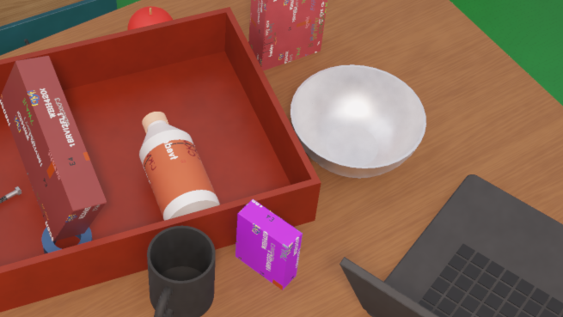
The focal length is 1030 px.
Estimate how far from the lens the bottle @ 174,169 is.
1.17 m

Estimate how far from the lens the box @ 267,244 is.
1.12 m

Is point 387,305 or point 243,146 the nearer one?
Point 387,305

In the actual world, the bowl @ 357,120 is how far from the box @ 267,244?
0.27 m

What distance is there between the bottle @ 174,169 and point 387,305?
0.31 m

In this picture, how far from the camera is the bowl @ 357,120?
1.32 m

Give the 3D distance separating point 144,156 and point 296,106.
0.20 m

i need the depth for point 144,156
1.20 m

